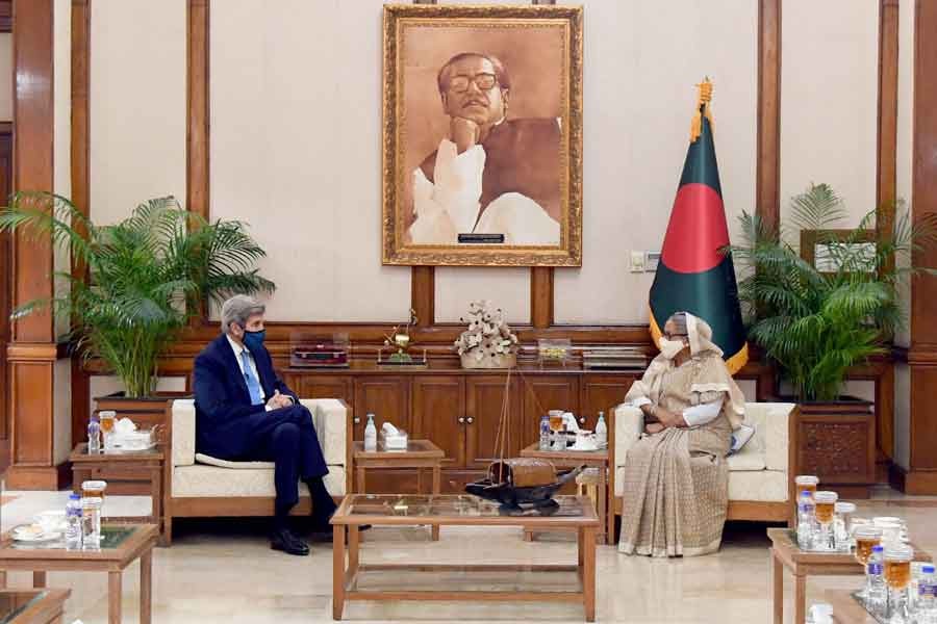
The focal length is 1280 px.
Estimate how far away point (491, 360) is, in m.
8.25
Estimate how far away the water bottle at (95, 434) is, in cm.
667.6
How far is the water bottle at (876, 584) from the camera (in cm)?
386.9
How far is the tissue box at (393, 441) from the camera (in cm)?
698.0
